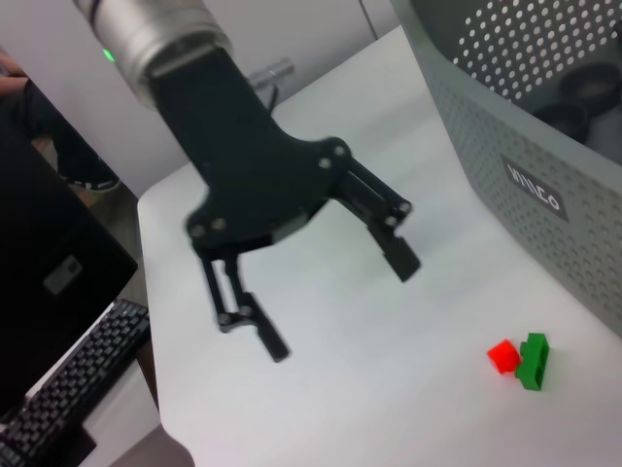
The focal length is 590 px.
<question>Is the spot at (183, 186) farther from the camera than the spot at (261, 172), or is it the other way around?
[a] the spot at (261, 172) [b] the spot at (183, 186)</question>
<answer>[b] the spot at (183, 186)</answer>
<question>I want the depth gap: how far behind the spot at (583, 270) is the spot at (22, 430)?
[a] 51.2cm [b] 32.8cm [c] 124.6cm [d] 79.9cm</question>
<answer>[a] 51.2cm</answer>
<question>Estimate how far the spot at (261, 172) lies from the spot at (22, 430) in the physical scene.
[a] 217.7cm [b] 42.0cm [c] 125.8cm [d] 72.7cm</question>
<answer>[d] 72.7cm</answer>
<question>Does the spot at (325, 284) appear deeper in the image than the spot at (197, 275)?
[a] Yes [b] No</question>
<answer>[b] No</answer>
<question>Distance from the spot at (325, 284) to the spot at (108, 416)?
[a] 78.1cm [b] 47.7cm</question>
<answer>[b] 47.7cm</answer>
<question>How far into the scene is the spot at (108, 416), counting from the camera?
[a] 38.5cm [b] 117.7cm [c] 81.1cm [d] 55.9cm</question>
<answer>[c] 81.1cm</answer>
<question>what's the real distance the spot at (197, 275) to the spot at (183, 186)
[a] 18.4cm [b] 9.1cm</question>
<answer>[a] 18.4cm</answer>
